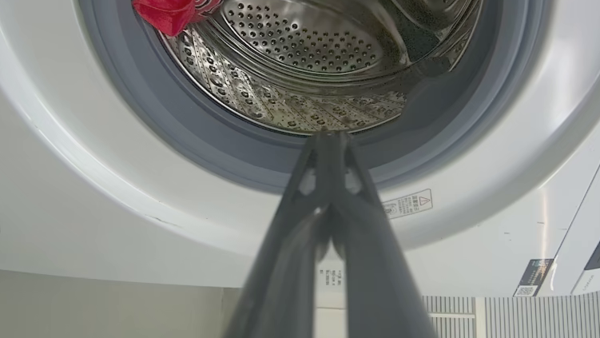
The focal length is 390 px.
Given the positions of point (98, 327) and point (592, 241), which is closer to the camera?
point (592, 241)

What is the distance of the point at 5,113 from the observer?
34.9 centimetres

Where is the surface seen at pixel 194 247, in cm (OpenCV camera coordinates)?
(-10.9, 8.0, 43.4)

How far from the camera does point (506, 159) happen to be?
1.106 feet

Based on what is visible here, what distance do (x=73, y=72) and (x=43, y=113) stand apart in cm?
5.1

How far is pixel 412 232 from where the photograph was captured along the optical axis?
1.325ft

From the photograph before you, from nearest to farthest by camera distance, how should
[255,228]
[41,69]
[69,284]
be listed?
1. [41,69]
2. [255,228]
3. [69,284]

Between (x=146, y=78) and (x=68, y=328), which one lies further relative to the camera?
(x=68, y=328)

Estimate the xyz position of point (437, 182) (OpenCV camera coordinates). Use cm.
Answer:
(13.0, 1.3, 36.6)

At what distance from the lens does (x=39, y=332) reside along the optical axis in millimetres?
715

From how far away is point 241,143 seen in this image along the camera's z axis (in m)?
0.403

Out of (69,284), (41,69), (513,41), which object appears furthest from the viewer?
(69,284)

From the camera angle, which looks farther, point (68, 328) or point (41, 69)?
point (68, 328)

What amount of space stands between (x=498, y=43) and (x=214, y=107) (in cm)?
28.2

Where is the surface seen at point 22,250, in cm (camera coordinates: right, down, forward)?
(-31.5, 9.1, 48.1)

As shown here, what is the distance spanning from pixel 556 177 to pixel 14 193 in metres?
0.515

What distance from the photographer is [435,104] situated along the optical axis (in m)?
0.353

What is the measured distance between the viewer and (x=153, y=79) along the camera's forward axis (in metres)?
0.353

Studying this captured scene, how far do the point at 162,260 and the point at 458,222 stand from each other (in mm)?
317

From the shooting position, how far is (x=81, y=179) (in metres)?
0.389

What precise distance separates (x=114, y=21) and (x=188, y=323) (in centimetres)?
116.2

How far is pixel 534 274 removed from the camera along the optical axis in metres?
0.409

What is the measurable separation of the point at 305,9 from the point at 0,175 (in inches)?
19.54
